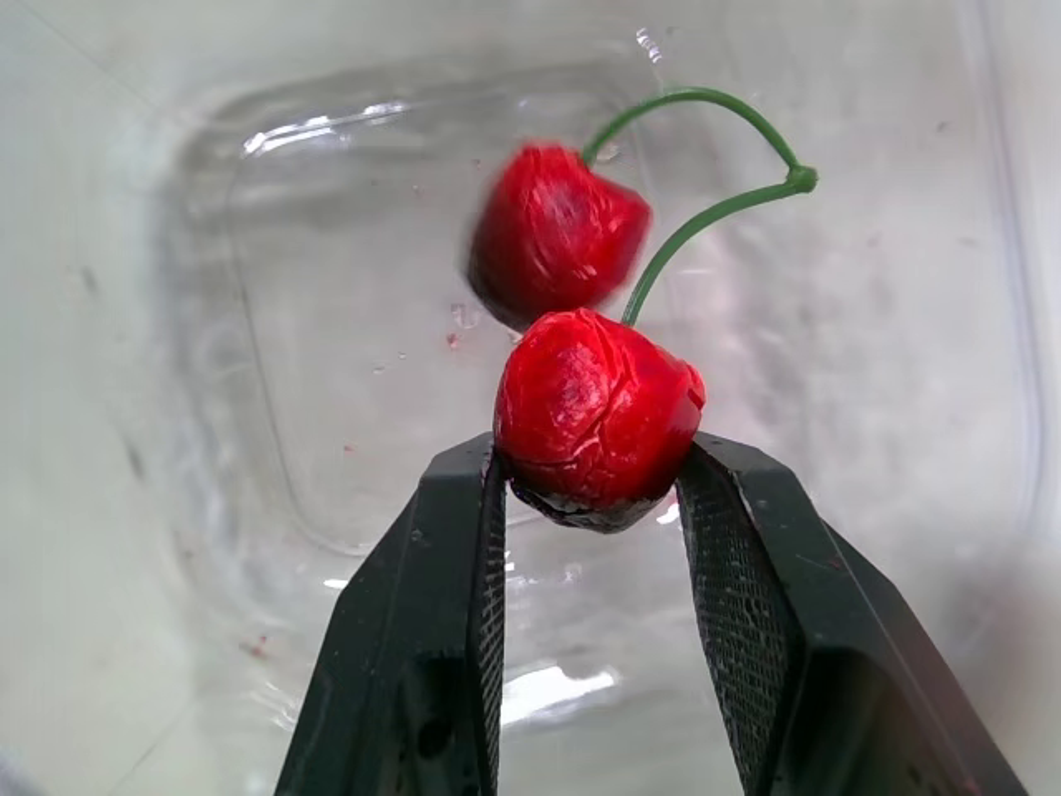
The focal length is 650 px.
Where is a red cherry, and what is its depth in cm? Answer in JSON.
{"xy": [599, 407], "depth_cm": 8.3}
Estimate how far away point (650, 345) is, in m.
0.089
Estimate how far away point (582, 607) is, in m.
0.150
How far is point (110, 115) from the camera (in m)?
0.145
